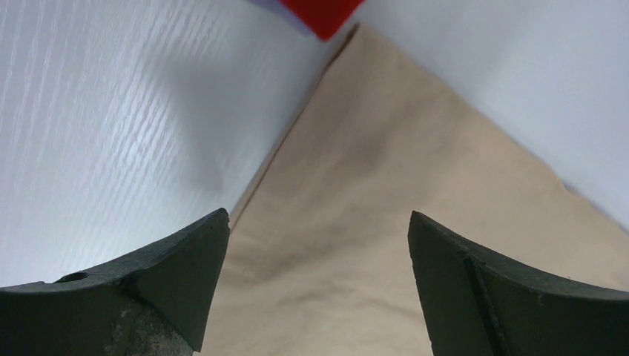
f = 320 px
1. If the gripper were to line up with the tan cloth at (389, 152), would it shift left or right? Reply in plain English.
The lateral correction needed for the tan cloth at (389, 152) is to the right.
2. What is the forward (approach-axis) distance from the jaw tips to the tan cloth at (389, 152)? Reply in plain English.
The axial distance from the jaws to the tan cloth at (389, 152) is 4.0 cm.
